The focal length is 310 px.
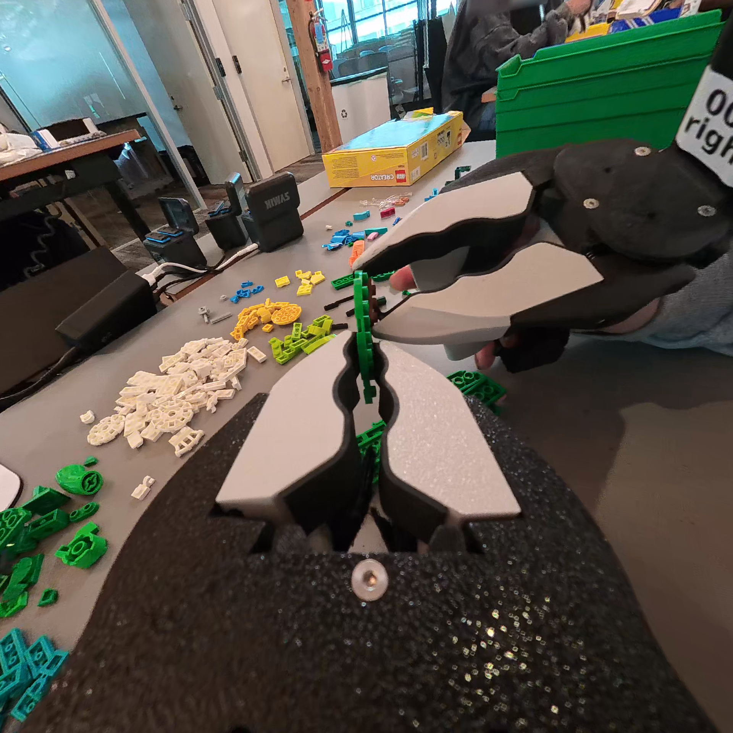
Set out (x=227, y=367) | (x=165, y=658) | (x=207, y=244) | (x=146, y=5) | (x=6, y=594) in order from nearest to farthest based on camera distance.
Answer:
(x=165, y=658) → (x=6, y=594) → (x=227, y=367) → (x=207, y=244) → (x=146, y=5)

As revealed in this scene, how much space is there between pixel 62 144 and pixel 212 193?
3197 mm

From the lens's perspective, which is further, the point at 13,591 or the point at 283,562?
the point at 13,591

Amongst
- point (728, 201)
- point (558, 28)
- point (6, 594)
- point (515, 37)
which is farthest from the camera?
point (515, 37)

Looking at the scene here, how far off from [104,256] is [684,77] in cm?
79.7

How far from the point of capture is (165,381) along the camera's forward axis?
10.62 inches

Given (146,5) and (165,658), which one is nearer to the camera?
(165,658)

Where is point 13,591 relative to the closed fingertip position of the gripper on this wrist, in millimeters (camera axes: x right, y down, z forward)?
(-191, 132, 23)

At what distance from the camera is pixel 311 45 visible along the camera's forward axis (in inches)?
109.11

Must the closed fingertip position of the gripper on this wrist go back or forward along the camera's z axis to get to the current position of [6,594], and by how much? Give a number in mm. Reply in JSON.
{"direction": "forward", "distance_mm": 23}

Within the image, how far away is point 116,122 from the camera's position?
9.600 feet

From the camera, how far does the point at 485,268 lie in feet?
0.55

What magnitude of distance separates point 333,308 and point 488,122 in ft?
5.90

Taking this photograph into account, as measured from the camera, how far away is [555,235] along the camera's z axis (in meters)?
0.15

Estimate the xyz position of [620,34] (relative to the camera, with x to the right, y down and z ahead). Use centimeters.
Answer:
(41.9, -54.9, 50.8)

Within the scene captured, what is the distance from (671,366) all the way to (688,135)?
0.14 meters

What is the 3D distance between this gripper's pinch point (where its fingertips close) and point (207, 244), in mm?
526

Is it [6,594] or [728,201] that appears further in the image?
[6,594]

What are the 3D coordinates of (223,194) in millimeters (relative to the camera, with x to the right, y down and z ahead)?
(-1865, -2243, 4011)

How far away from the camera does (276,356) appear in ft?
0.90

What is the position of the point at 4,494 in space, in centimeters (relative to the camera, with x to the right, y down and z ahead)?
(-26.0, 9.2, 22.1)

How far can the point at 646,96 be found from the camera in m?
0.41

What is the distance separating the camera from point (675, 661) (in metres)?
0.11

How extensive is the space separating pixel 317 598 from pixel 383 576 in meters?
0.01

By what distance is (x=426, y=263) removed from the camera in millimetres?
170

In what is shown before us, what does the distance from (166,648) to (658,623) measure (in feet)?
0.56

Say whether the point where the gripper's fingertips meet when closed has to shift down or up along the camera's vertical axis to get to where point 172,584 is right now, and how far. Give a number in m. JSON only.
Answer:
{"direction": "down", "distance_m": 0.047}
